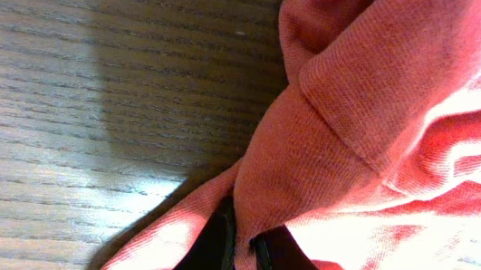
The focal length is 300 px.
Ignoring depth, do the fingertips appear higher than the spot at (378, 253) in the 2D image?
yes

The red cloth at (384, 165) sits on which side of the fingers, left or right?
right

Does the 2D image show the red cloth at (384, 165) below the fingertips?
no

